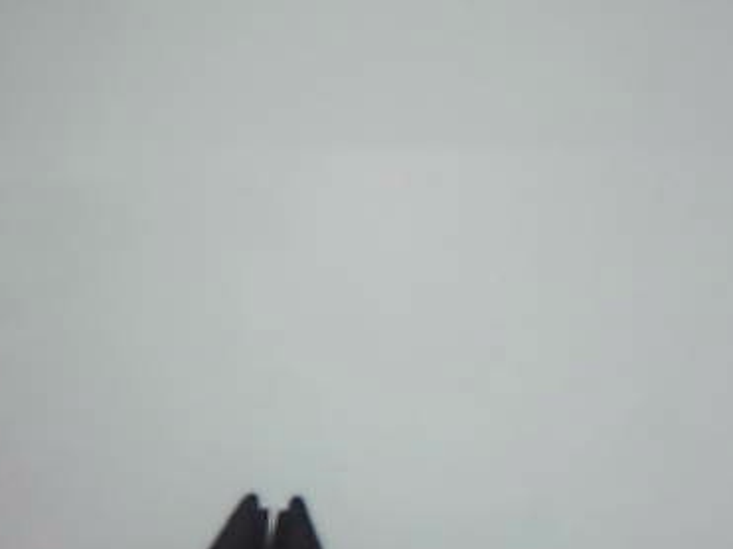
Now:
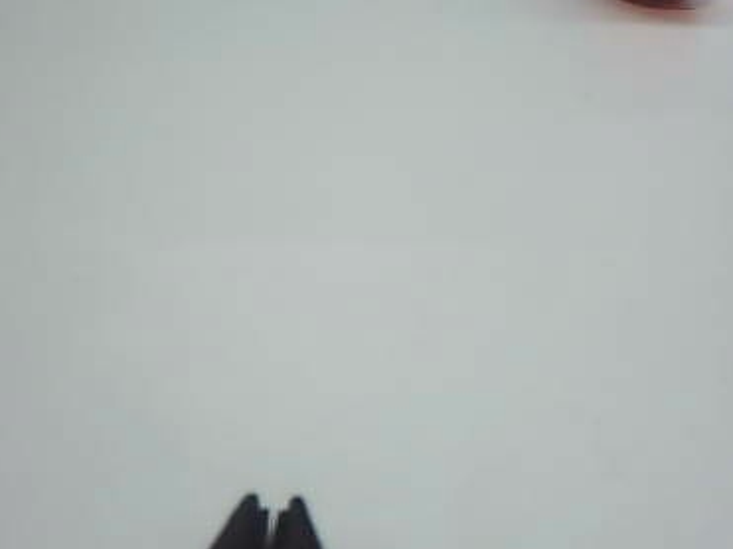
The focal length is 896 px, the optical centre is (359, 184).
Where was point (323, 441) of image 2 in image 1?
[490, 352]
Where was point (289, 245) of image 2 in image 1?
[448, 157]
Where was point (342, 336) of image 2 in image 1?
[508, 248]
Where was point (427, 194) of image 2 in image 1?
[595, 103]
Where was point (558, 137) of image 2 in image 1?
out of view
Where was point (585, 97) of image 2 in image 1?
out of view
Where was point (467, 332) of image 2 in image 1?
[643, 245]
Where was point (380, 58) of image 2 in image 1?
out of view
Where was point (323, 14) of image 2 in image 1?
out of view
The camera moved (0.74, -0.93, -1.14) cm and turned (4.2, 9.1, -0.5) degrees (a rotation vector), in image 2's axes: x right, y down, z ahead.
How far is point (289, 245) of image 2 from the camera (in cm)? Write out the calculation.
In image 1: (448, 157)
Lens distortion: small
With the camera's turn undone = (448, 157) rotated by (-4.2, -9.1, 0.5) degrees = (305, 223)
Parallax in y = 223 - 245 = -22 px
Pixels from centre = 223 - 184 = 39 px
Depth = (focal length * move down - pixels from centre * move ahead) / parallax = (896 * (-0.93) - 39 * (-1.14)) / (-22) = (-833.28 - (-44.46)) / (-22) = -788.82 / (-22) = 35.9 cm
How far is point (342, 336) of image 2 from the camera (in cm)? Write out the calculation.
In image 1: (508, 248)
Lens distortion: small
With the camera's turn undone = (508, 248) rotated by (-4.2, -9.1, 0.5) degrees = (364, 314)
Parallax in x = 364 - 342 = 22 px
Pixels from centre = 364 - 359 = 5 px
Depth = (focal length * move right - pixels from centre * move ahead) / parallax = (896 * 0.74 - 5 * (-1.14)) / 22 = (663.04 - (-5.7)) / 22 = 668.74 / 22 = 30.4 cm
